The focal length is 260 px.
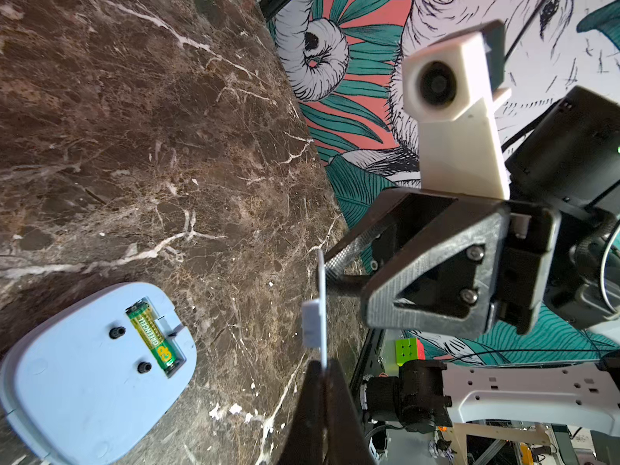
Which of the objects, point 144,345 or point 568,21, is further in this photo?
point 568,21

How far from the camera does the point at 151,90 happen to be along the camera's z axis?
0.297 metres

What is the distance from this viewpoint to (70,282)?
0.658 ft

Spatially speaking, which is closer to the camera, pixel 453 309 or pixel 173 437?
pixel 453 309

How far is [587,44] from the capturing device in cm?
41.9

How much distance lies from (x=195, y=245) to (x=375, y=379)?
0.381 m

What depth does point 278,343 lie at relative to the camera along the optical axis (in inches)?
13.76

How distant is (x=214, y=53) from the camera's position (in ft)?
1.316

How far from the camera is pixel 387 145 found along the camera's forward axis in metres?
0.620

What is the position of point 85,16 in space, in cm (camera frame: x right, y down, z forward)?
(-21.7, -19.6, 25.9)

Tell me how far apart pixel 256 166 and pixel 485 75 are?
0.342 meters

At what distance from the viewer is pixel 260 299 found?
34.6 cm

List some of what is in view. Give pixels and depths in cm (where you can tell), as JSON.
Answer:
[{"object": "green battery", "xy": [153, 340], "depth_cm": 19.9}, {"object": "thin light blue battery cover", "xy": [317, 318]}]

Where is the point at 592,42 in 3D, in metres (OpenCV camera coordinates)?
(0.488, -0.307, 0.415)

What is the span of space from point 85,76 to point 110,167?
8.4cm

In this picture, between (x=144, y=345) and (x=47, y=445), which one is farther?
(x=144, y=345)

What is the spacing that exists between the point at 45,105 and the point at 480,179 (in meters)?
0.319

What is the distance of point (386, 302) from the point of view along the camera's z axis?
10.6 cm
